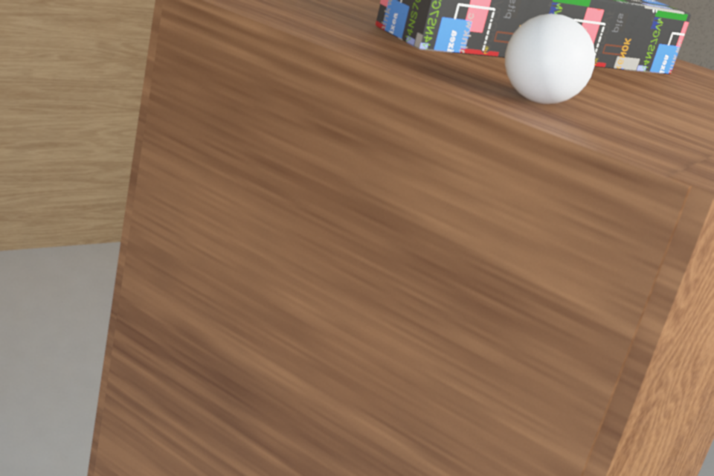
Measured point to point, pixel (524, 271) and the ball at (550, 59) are 0.089 m apart.
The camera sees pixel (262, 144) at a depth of 0.476 m.
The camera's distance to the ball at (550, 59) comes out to 0.413 m.
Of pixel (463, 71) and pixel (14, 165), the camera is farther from pixel (14, 165).
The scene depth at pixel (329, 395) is 0.483 m.
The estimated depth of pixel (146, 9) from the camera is 3.152 m.
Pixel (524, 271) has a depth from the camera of 0.409 m.
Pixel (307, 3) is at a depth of 0.537 m.
